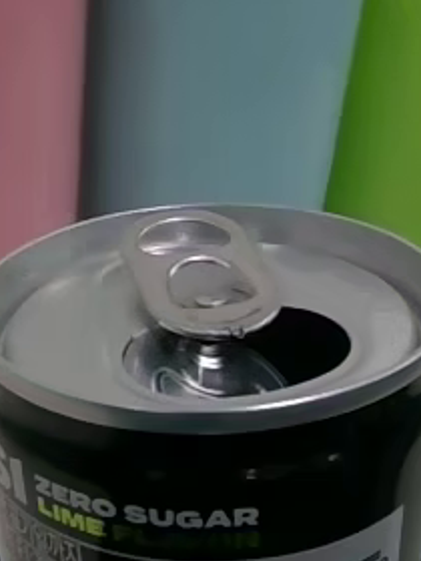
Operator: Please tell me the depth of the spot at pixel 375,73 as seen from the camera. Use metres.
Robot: 0.483 metres
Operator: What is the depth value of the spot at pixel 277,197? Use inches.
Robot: 17.0 inches
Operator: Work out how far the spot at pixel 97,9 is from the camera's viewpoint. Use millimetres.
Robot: 401 millimetres
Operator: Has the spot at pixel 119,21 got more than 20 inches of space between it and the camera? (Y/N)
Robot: N
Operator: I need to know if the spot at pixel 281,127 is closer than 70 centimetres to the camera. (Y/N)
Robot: Y
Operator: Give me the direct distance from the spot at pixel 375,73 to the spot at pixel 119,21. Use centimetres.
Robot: 17.2 centimetres
